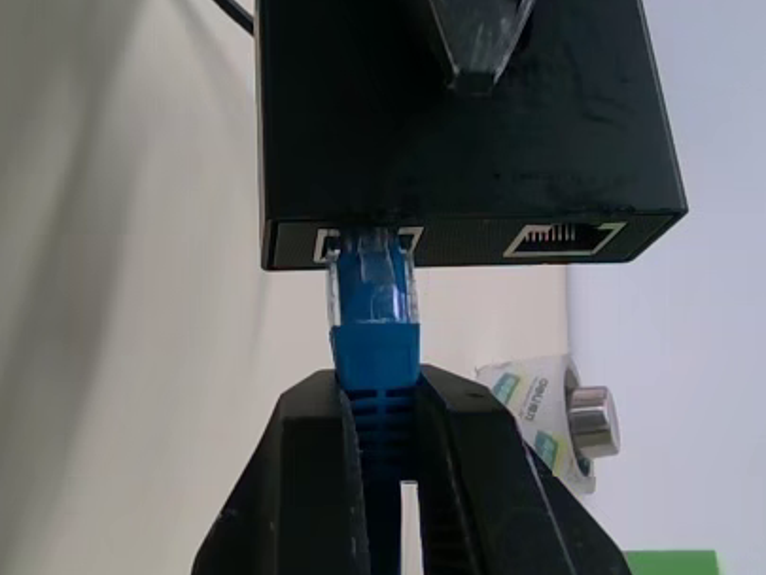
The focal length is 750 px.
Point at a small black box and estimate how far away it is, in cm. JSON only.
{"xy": [551, 169], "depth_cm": 9.5}
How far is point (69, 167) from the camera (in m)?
0.205
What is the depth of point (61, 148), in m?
0.204
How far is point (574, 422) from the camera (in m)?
0.474
